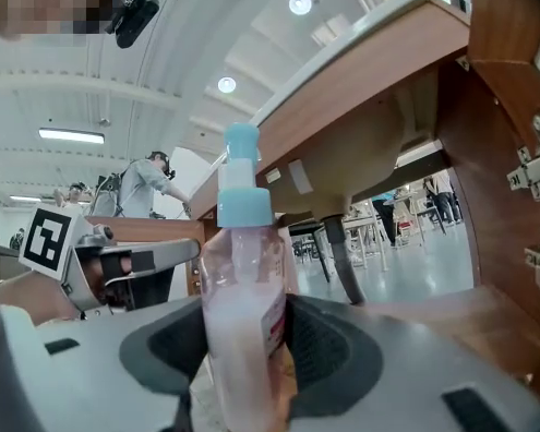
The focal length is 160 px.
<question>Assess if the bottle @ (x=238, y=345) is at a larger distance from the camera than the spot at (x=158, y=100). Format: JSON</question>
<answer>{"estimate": false}</answer>
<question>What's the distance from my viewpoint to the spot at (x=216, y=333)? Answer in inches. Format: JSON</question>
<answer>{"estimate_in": 2.8}</answer>
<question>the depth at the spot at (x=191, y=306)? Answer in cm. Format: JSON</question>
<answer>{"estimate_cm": 7.7}</answer>
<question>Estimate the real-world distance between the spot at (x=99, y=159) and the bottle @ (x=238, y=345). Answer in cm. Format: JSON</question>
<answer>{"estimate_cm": 421.5}</answer>
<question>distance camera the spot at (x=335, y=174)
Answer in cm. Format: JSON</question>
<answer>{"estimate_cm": 26.2}</answer>
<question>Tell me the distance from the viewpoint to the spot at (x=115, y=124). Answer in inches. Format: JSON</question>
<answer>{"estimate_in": 70.4}</answer>
